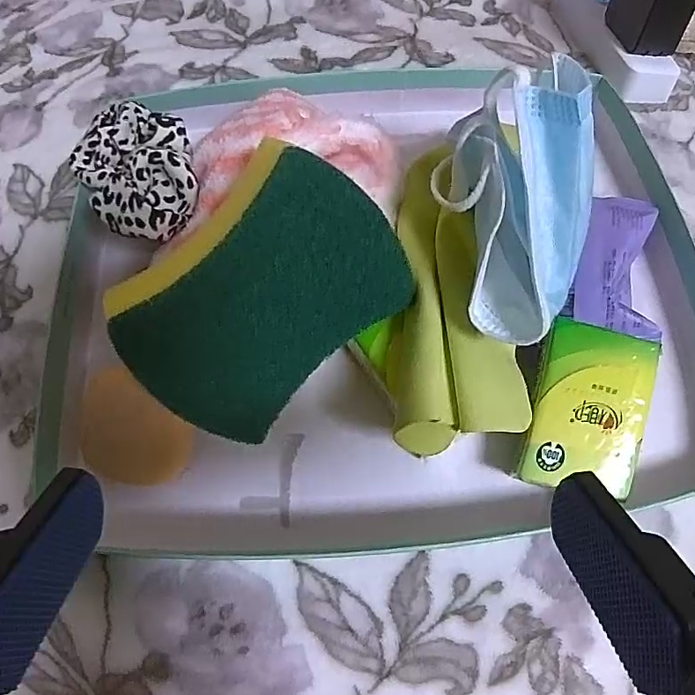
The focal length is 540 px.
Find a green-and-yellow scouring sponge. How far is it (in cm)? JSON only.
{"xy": [261, 302], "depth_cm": 17.4}
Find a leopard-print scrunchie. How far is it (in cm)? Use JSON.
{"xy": [135, 183], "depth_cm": 22.1}
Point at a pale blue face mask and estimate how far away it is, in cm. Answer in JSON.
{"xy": [543, 196], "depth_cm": 16.5}
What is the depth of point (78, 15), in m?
0.36
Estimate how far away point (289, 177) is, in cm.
16.2
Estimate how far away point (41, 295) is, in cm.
25.8
